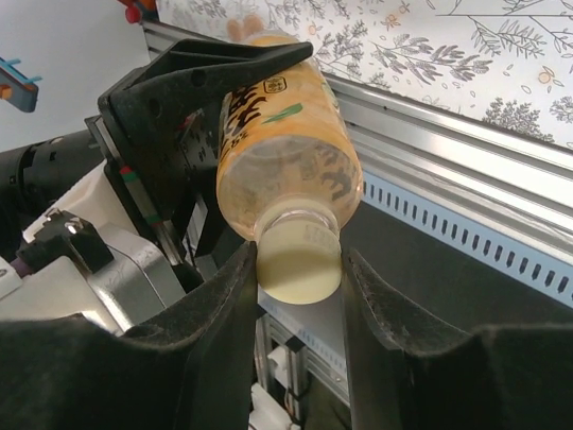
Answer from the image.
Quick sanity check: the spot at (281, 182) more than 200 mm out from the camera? No.
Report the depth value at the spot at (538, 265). Roughly 34.3 cm.
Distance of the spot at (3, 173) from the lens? Roughly 20.8 cm.
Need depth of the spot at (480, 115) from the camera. Roughly 32.1 cm.
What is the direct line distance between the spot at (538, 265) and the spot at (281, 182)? Roughly 28.5 cm.
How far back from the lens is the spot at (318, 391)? Roughly 82.6 cm.
